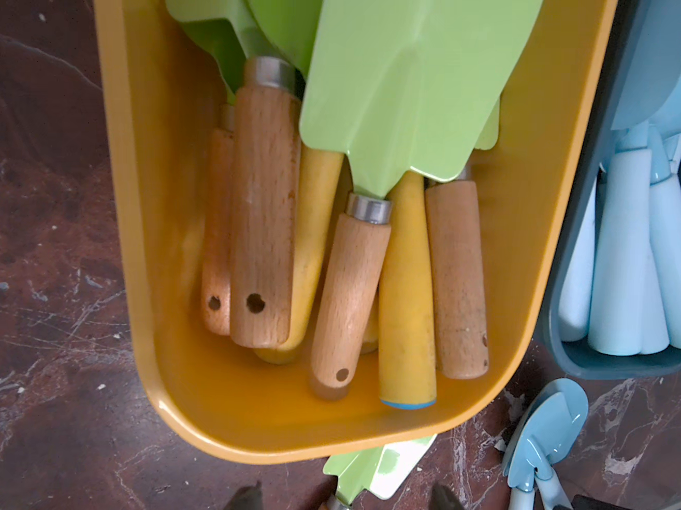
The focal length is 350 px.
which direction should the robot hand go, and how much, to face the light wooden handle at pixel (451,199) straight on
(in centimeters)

In the plane at right angles to the fingers, the tool must move to align with the light wooden handle at pixel (451,199) by 4.5 centimeters right and 5.9 centimeters up.

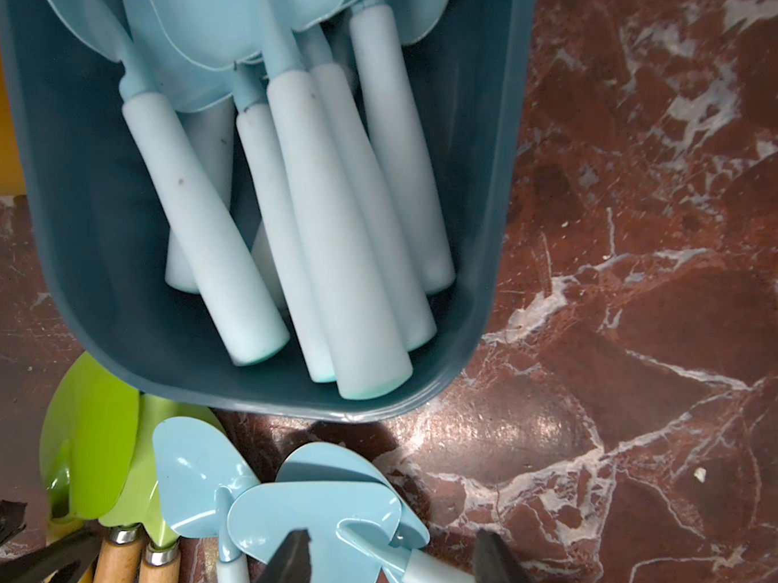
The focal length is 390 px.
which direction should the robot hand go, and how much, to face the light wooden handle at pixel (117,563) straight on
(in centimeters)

In the plane at right angles to the fingers, the tool must move to align with the light wooden handle at pixel (117,563) by 17.4 centimeters left and 14.5 centimeters down.

